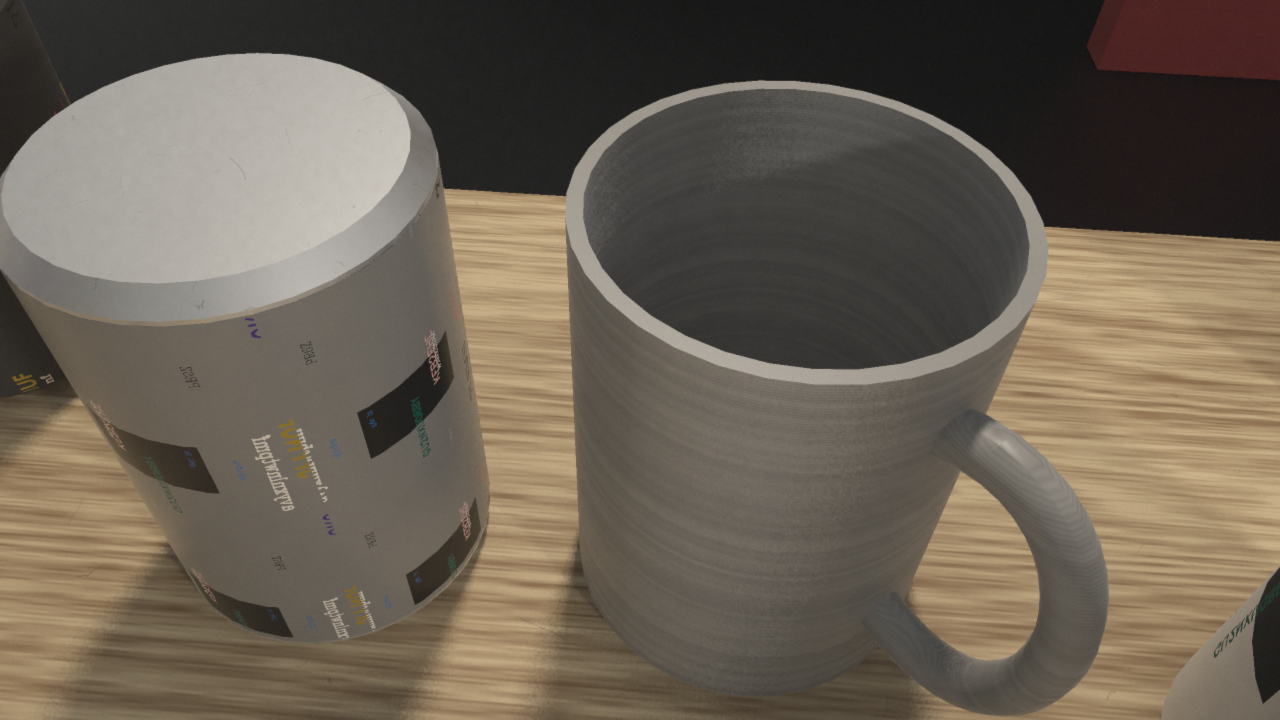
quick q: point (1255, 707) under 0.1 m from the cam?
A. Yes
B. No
B
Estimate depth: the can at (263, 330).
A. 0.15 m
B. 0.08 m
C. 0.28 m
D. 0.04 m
A
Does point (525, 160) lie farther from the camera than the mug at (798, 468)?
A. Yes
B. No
A
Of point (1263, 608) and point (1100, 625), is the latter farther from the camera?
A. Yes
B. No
B
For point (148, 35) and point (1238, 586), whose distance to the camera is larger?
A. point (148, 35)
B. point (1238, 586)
A
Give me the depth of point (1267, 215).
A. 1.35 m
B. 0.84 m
A
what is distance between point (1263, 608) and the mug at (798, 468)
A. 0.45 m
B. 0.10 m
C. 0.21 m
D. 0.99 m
B
